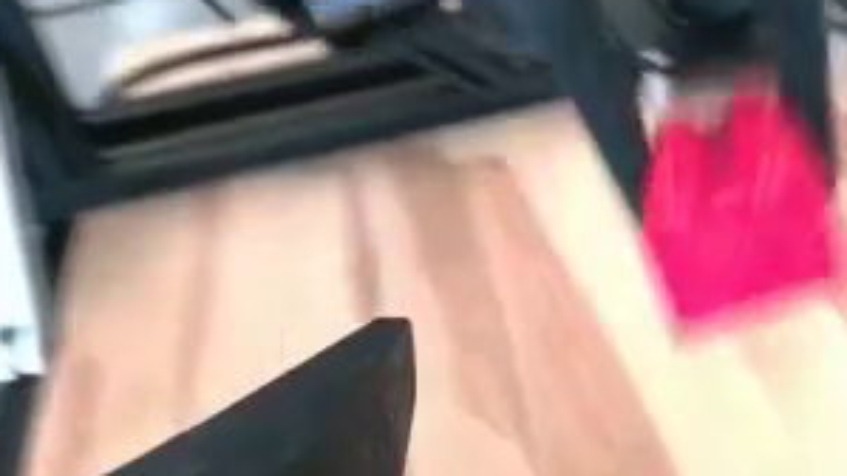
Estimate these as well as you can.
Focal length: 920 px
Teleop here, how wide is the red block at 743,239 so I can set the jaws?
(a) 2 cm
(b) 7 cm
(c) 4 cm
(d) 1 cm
(c)
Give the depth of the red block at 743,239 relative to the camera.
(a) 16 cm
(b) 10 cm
(a)
